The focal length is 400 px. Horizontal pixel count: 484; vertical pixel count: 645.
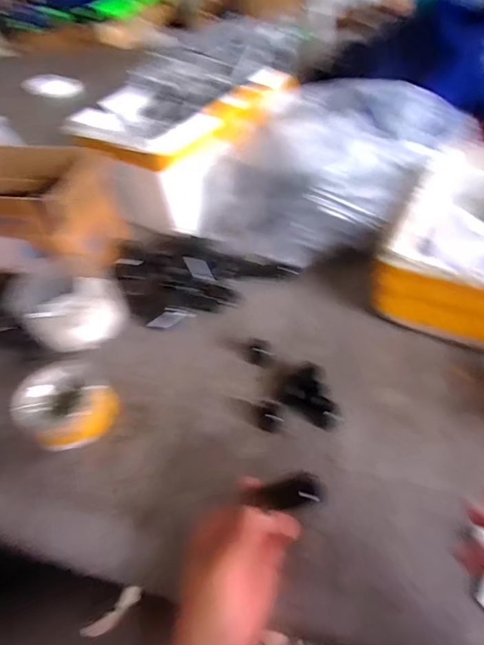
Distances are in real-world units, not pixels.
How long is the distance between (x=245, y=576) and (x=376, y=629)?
118 millimetres

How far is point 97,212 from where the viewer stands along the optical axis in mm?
630

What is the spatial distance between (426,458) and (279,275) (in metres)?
0.301

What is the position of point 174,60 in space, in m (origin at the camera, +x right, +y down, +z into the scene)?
(-0.117, -0.456, 0.687)

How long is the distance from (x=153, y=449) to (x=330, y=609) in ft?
0.720

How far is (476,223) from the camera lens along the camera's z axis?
515 millimetres

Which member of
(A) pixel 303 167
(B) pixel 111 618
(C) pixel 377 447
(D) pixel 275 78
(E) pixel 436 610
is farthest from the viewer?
(B) pixel 111 618

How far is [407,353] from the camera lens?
0.477 meters

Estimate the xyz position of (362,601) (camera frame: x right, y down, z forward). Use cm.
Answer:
(10.0, 23.1, 34.0)

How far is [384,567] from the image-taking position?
0.351 metres

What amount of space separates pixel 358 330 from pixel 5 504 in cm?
43.7

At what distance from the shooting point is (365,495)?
38.7 cm

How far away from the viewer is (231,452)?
0.429 metres

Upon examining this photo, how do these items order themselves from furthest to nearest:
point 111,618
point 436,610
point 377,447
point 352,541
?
point 111,618, point 377,447, point 352,541, point 436,610

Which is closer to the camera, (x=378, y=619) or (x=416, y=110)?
(x=378, y=619)

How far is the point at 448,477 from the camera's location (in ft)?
1.235

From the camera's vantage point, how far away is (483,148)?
582 mm

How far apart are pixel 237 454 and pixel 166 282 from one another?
0.859 ft

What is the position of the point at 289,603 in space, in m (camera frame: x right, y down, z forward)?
(0.039, 0.230, 0.338)

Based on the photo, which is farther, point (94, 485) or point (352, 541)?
point (94, 485)

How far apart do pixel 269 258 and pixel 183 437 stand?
0.270 meters

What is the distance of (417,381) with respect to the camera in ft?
1.480

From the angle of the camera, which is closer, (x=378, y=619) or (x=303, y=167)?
(x=378, y=619)
